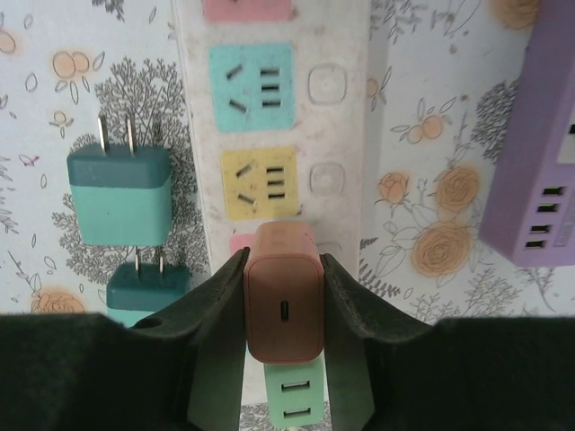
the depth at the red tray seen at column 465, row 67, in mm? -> I can't tell, because I don't see any red tray.
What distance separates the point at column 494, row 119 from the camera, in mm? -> About 194 mm
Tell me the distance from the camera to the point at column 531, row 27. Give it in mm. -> About 177 mm
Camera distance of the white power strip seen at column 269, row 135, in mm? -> About 154 mm
